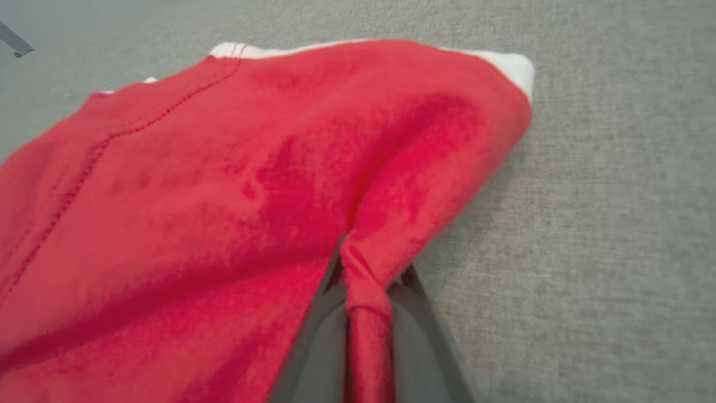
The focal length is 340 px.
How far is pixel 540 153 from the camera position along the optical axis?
112mm

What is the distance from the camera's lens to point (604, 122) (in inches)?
4.37

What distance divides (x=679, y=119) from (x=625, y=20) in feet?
0.176

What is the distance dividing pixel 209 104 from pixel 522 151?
0.116 m

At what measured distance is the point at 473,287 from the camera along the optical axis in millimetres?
97

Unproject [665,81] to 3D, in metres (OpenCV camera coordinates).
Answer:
(0.104, -0.041, 0.113)

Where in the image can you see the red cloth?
(226,193)

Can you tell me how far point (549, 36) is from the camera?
0.455 feet

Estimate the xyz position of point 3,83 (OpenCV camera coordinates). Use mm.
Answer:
(-373, -124, 344)

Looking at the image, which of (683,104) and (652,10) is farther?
(652,10)

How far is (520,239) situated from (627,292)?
2.8 cm

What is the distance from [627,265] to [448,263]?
0.046 metres

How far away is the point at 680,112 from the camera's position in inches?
4.15

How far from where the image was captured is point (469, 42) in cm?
15.0

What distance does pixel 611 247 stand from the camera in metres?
0.092

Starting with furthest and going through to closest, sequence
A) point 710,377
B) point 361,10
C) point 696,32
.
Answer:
point 361,10
point 696,32
point 710,377

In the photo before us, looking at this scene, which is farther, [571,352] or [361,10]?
[361,10]

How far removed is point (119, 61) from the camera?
0.851 feet
